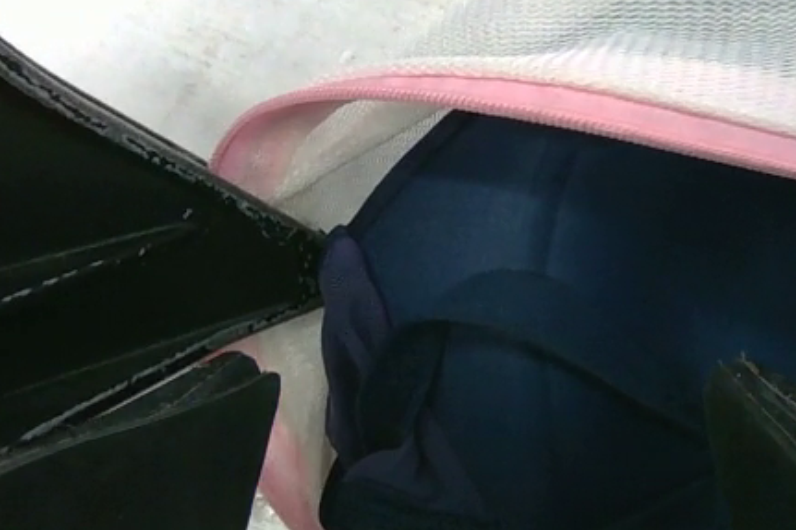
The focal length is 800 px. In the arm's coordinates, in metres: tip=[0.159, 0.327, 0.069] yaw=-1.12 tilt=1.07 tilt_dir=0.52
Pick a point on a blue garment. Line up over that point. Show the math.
Blue garment: at (558, 265)
Where the gripper would land: (485, 372)
Offset right in the picture ≈ 0.014 m
Offset up in the picture ≈ 0.020 m
Picture right, in the arm's axes = (cos(yaw), sin(yaw)) = (cos(-1.12), sin(-1.12)) = (0.436, -0.900)
Picture up, in the arm's axes = (-sin(yaw), cos(yaw)) = (0.900, 0.436)
Move = offset right * picture right + offset up * picture up = 0.014 * (0.436, -0.900) + 0.020 * (0.900, 0.436) = (0.024, -0.004) m
Goal = tip + move = (0.159, 0.327) + (0.024, -0.004) = (0.183, 0.323) m
Distance to move = sqrt(0.024^2 + (-0.004)^2) = 0.024 m
Lined up before the move (within 0.02 m)? 0.024 >= 0.02, so no
